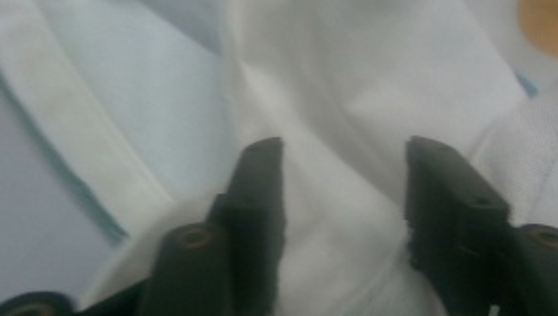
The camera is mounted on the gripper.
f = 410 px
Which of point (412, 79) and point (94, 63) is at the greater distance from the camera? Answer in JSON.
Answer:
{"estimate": "point (94, 63)"}
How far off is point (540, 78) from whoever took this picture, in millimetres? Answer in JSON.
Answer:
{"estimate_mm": 169}
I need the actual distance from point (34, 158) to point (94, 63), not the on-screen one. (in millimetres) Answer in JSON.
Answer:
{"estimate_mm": 51}
